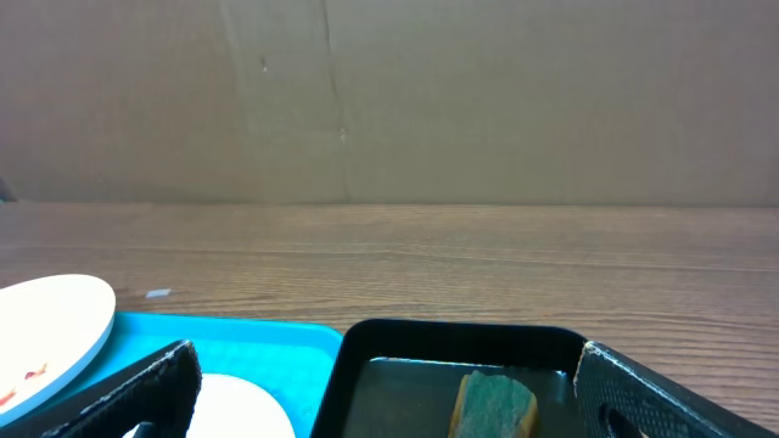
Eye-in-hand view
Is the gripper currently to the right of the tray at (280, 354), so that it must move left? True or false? true
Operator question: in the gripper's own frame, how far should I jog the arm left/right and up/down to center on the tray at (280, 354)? 3.8 in to the left, 7.3 in down
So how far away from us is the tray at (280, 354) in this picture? 13.8 in
